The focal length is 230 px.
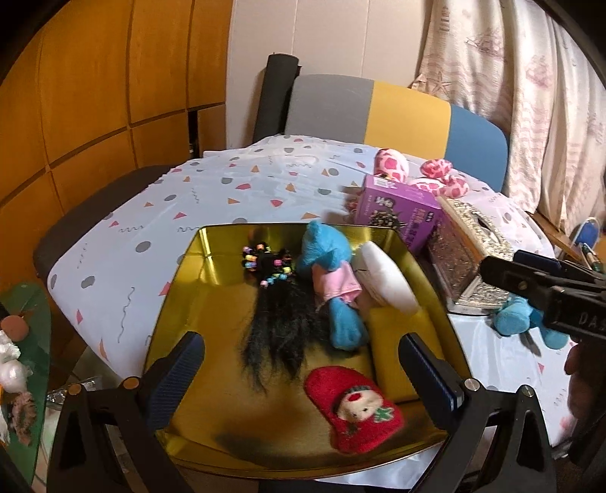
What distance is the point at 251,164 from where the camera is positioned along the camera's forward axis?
0.601 metres

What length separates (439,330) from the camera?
207 millimetres

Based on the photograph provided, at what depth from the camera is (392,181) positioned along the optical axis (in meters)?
0.327

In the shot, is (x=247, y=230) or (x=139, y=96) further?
(x=139, y=96)

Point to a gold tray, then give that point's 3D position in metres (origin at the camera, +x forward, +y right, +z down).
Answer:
[189, 266], at (0.260, -0.134, 0.001)

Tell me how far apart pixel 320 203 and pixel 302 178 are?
0.398 feet

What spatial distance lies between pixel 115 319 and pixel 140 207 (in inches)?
12.65

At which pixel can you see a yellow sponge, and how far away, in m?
[388, 343], 0.207 m

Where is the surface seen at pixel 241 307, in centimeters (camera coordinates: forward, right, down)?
(26.4, -6.9, 5.0)

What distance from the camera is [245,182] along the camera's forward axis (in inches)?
20.27

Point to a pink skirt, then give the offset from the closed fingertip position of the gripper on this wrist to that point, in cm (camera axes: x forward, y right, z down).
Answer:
[339,282], offset (9.9, 3.8, -1.7)

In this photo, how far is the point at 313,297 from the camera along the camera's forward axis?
0.244 m

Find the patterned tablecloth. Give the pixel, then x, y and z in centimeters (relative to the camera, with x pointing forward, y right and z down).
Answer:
(227, 190), at (48.6, -16.4, -16.7)

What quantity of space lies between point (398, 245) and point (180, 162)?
1142 millimetres

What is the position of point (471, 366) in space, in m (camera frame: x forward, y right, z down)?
(0.211, 0.212, 0.126)

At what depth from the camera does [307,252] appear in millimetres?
269

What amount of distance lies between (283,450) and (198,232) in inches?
10.56

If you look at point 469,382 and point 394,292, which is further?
point 394,292

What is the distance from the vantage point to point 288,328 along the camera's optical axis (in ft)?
0.696

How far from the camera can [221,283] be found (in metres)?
0.289

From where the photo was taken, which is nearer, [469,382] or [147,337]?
[469,382]

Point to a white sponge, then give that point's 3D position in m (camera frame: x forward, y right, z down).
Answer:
(386,277), at (0.213, 0.082, 0.012)

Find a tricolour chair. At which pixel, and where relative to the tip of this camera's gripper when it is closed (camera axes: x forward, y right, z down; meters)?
[397, 110], offset (0.673, 0.428, -0.720)
